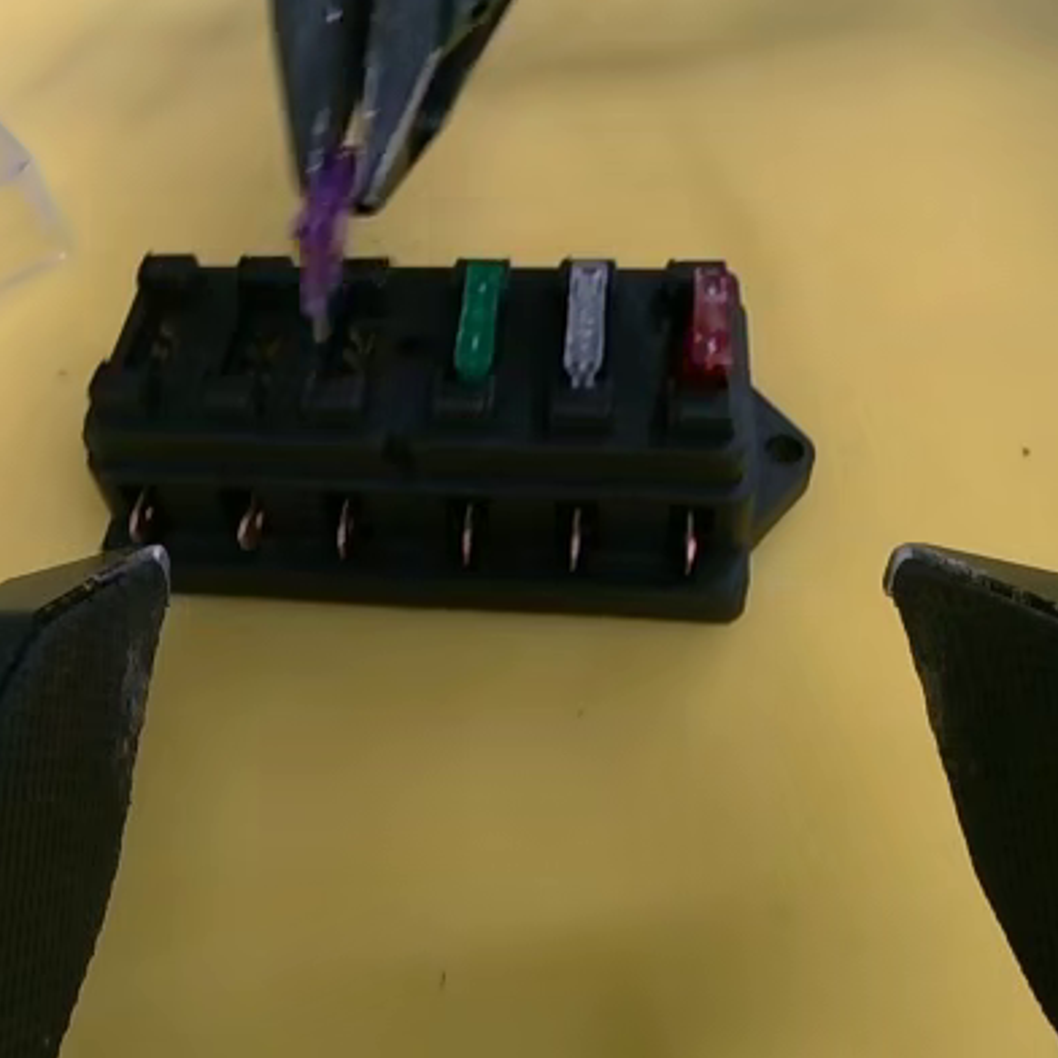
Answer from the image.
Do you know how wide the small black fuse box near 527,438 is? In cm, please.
about 5 cm
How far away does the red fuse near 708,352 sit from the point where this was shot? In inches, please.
about 5 in
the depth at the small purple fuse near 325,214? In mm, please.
about 135 mm
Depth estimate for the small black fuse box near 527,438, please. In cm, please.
about 14 cm
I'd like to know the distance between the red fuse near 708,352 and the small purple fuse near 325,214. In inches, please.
about 2 in
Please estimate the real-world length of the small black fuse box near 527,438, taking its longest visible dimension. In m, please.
about 0.10 m
